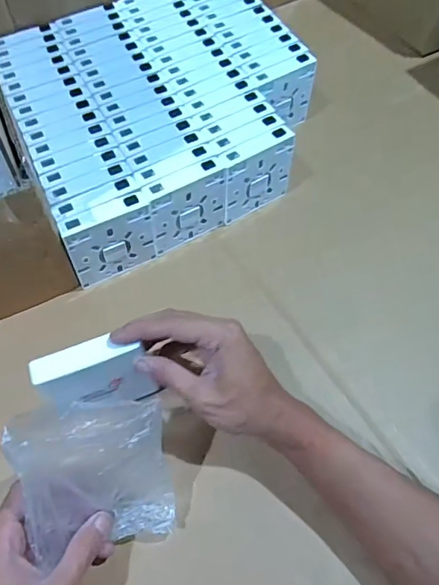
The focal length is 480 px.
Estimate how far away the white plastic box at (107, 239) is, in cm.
47.5
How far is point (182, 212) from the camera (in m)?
0.488
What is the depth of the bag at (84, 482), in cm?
32.8
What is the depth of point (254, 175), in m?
0.508
